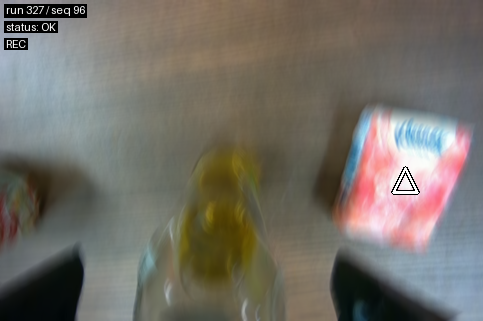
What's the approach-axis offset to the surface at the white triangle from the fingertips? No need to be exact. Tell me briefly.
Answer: Approx. 7 cm.
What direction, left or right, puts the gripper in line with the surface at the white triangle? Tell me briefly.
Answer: Should be right.
